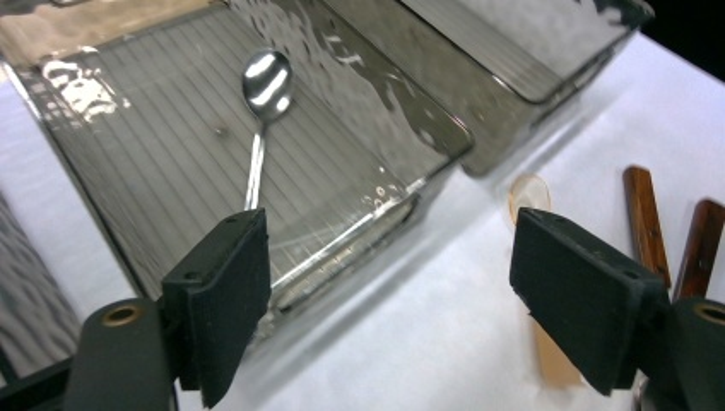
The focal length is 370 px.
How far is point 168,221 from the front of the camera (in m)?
0.215

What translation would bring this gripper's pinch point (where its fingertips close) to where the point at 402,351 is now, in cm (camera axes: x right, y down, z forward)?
(1.2, 7.1, 8.6)

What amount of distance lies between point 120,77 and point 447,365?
0.287 m

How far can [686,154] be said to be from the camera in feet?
0.987

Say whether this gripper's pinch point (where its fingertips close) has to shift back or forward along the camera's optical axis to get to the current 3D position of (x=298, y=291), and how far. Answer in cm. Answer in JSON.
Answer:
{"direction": "forward", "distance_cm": 5.5}

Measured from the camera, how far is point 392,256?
8.86 inches

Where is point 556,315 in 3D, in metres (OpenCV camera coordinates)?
(0.045, 0.025, 0.085)

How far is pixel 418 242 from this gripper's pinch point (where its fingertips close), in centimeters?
12.2

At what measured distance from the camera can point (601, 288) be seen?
0.071 metres

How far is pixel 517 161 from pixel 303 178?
0.157 meters

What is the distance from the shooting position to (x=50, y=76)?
0.832 feet

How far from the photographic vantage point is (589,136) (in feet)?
0.972

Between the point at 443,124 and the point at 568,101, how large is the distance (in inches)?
5.90

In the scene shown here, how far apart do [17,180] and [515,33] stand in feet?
1.271

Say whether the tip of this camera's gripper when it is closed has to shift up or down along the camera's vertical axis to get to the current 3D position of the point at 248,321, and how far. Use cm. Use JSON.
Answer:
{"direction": "down", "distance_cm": 1.9}

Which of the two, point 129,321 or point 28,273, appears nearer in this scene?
point 129,321

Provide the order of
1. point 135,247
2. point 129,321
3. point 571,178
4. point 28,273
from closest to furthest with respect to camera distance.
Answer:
point 129,321 → point 28,273 → point 135,247 → point 571,178

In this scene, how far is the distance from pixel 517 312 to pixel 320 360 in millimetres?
117

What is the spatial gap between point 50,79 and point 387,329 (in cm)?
27.9

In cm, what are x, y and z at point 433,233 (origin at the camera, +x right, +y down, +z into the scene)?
(4.5, 1.8, 23.6)

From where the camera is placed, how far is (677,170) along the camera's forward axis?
0.955ft

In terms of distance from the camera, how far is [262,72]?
24.1 cm

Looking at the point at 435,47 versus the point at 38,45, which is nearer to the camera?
the point at 435,47

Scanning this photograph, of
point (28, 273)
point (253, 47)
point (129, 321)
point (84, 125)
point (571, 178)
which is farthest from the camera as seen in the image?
point (253, 47)

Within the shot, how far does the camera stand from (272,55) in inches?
9.65

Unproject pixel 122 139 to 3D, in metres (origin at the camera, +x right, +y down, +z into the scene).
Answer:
(-0.155, -0.043, 0.238)

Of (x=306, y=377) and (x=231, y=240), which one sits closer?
(x=231, y=240)
